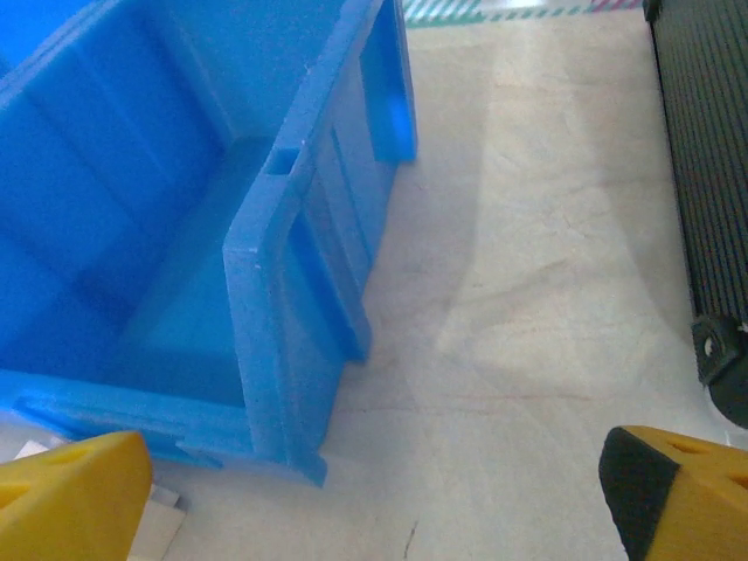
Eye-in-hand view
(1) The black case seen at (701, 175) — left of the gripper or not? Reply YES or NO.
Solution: NO
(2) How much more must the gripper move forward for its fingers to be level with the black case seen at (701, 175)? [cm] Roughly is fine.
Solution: 12 cm
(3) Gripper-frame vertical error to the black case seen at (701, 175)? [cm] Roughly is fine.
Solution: up: 3 cm
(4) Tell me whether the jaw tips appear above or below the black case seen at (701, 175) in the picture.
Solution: below
